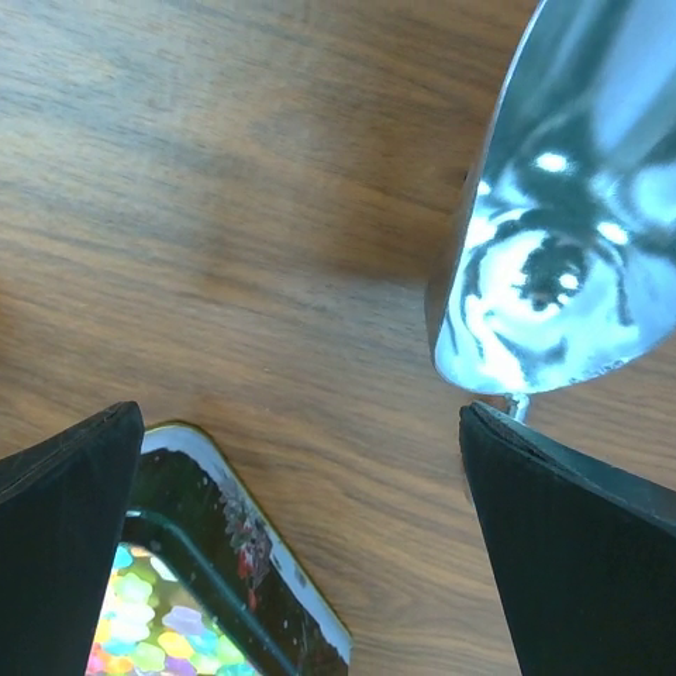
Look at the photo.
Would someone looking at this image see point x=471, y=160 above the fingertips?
yes
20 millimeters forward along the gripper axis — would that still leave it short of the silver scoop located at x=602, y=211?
no
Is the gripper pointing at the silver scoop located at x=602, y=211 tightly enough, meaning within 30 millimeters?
no
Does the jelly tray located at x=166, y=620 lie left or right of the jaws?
left
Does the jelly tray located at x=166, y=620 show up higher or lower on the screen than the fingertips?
lower
